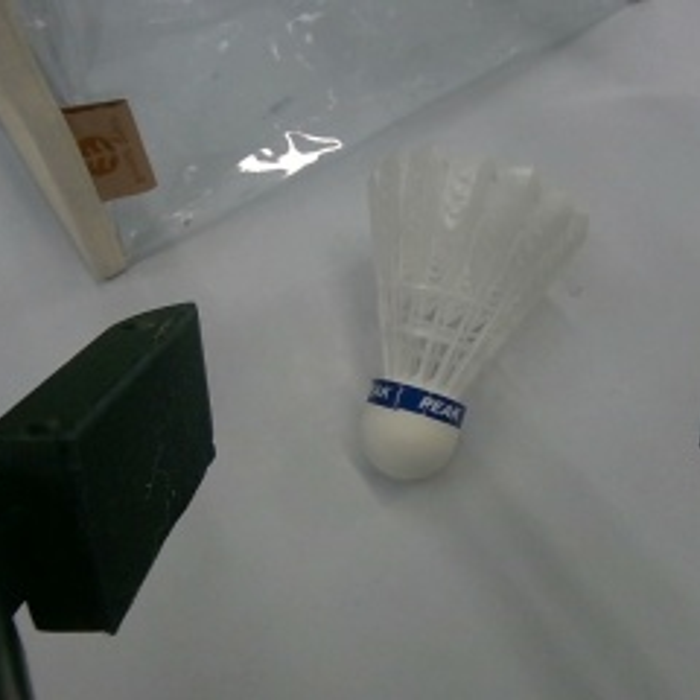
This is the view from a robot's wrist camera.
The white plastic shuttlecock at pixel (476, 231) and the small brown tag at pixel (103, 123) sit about 11.0 cm from each other.
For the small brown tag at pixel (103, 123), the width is 1.7 cm.
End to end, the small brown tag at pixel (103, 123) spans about 2.9 cm.
